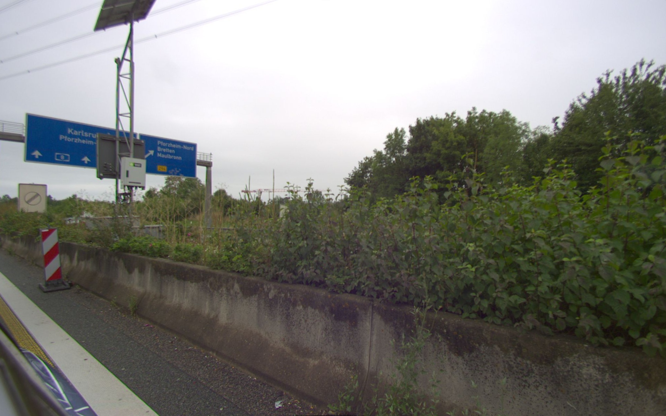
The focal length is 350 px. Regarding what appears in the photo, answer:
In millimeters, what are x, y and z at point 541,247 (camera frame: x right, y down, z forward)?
(1341, 246, 2168)

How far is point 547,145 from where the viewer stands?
86.7 ft

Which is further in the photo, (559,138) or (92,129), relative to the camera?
(92,129)

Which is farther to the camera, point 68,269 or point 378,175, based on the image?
point 378,175

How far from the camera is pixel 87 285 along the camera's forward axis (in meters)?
6.63

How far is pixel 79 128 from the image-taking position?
1334 inches

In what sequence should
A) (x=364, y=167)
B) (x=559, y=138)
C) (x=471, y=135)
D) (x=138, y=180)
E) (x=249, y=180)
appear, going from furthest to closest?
(x=364, y=167)
(x=471, y=135)
(x=559, y=138)
(x=138, y=180)
(x=249, y=180)

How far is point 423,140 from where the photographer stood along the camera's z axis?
112ft

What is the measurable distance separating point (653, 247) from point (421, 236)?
4.66ft

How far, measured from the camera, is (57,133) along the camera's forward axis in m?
32.5

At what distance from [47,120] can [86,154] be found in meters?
4.11

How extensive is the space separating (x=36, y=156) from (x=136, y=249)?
3489cm

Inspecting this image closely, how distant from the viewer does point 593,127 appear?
73.1 feet

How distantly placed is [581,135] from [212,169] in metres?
38.9

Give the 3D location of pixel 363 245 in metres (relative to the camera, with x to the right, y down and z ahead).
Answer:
(0.36, 0.39, 3.56)

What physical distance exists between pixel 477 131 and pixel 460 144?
1.90 meters

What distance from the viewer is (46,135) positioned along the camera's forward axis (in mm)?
31905

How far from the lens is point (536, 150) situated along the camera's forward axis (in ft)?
88.1

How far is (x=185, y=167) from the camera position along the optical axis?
41.9 m

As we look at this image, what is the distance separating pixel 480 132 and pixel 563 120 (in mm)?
6403

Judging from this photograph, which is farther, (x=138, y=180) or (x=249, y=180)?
(x=138, y=180)

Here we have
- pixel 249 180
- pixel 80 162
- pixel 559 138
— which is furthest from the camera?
pixel 80 162

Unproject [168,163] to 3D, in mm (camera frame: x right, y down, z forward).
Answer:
(-18604, -4945, 40310)
